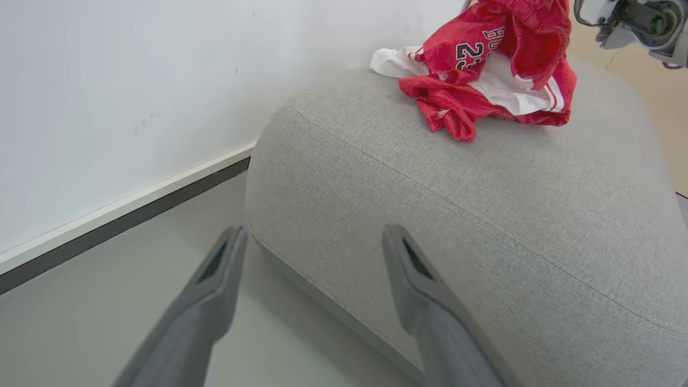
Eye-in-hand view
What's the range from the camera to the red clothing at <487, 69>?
449 mm
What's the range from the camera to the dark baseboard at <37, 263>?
467 mm
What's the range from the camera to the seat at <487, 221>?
364 mm
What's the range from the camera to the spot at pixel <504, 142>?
436 mm
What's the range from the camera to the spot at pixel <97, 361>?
418 mm
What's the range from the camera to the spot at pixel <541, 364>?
355 mm
